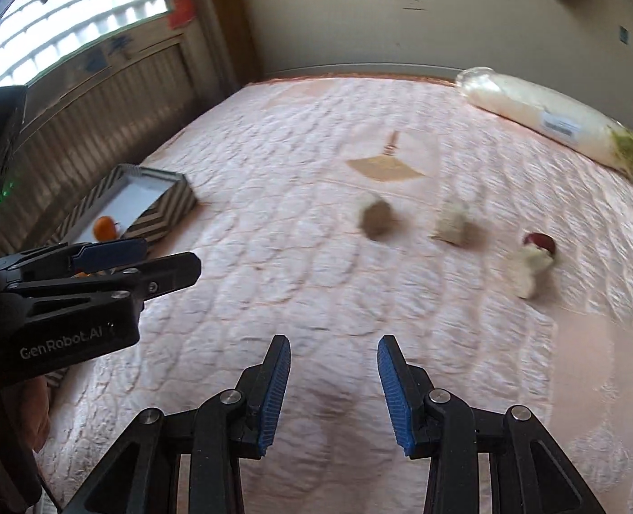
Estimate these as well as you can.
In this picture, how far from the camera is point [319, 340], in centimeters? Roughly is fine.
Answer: Its depth is about 15 cm.
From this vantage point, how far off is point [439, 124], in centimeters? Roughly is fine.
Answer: It's roughly 29 cm from the lens.
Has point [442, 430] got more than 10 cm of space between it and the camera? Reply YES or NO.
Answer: NO.
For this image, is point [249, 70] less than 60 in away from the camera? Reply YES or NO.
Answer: YES.
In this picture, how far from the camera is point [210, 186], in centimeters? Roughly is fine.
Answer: Around 28 cm.
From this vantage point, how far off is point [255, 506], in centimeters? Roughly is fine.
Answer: I'd estimate 9 cm.
